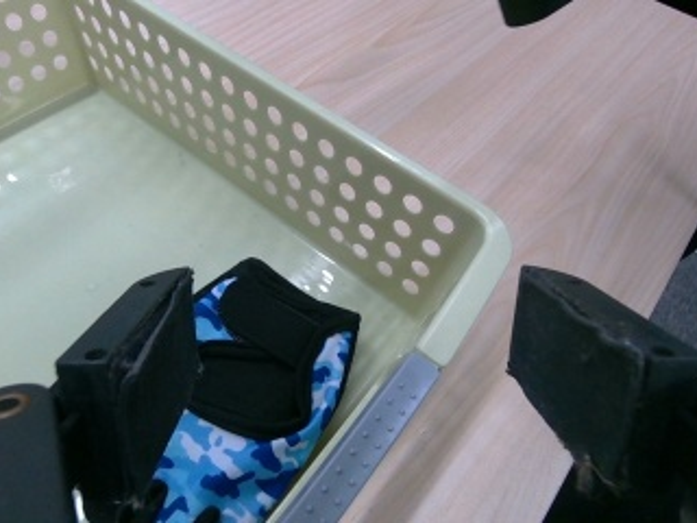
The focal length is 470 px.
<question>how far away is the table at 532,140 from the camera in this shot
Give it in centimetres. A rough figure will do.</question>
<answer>34 cm</answer>
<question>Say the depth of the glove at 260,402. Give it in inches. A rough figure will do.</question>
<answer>7 in</answer>
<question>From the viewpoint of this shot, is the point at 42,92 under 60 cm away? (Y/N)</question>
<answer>Y</answer>
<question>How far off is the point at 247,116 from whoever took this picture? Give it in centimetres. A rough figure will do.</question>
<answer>23 cm</answer>
